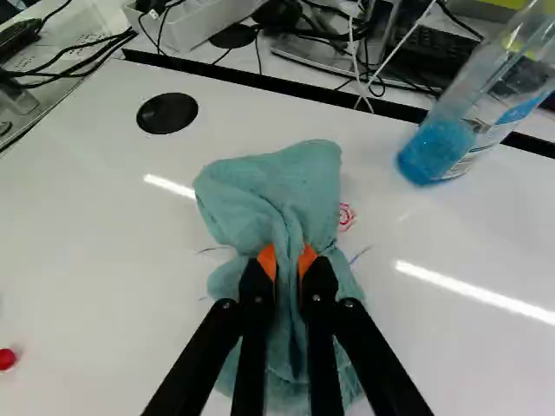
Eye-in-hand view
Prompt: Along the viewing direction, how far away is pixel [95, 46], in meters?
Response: 0.459 m.

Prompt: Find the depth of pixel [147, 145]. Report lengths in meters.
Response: 0.282 m.

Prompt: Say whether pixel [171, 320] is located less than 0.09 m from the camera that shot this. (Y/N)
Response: N.

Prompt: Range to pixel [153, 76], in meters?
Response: 0.347 m.

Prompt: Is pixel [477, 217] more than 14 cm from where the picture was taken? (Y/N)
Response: Y.

